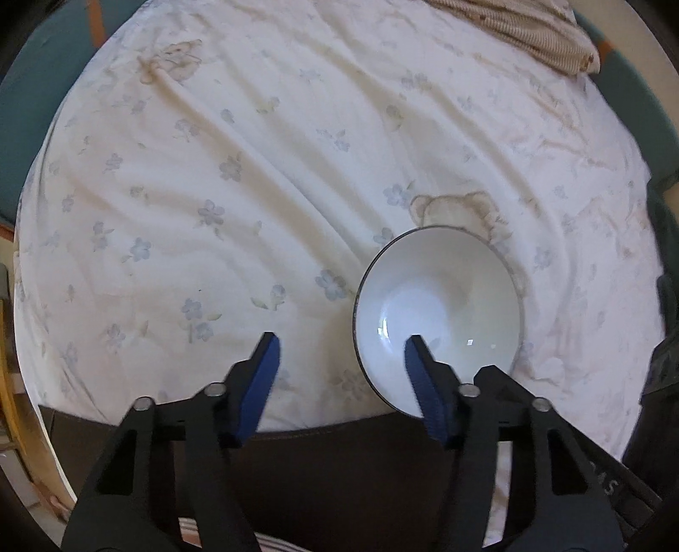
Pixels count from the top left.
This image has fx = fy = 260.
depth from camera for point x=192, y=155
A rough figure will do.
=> 18 cm
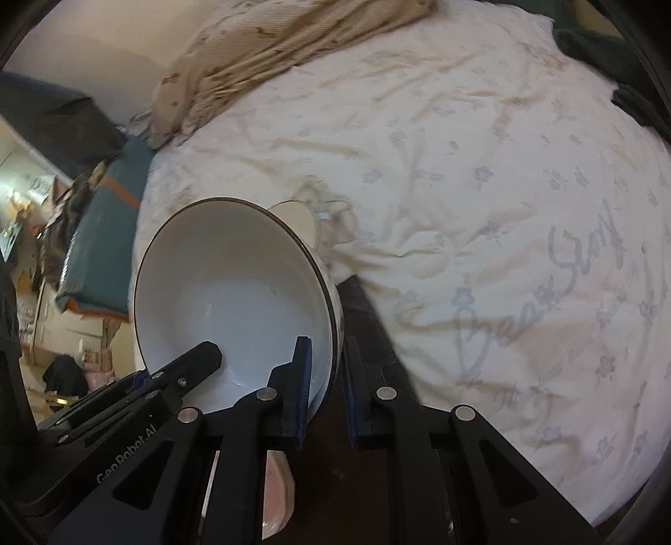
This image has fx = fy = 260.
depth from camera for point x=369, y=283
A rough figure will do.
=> 27 cm
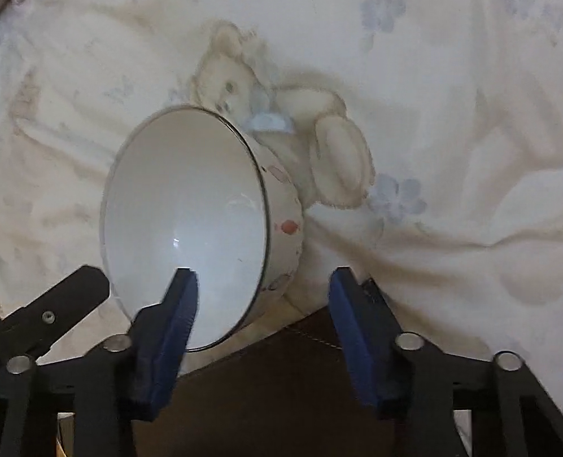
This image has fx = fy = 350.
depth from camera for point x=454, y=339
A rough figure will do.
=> 13 cm
